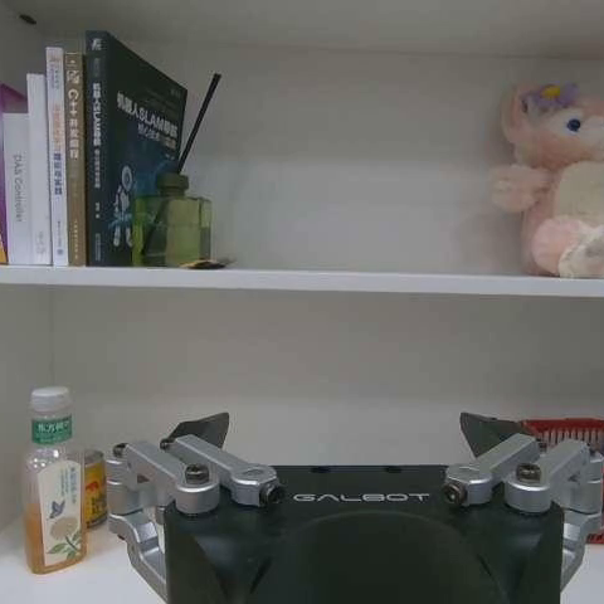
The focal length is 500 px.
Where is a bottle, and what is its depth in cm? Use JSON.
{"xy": [54, 459], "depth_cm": 54.9}
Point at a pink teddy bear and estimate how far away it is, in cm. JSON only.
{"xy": [571, 185], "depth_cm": 64.2}
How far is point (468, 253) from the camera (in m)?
0.760
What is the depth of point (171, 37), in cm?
69.7
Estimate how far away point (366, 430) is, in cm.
78.1
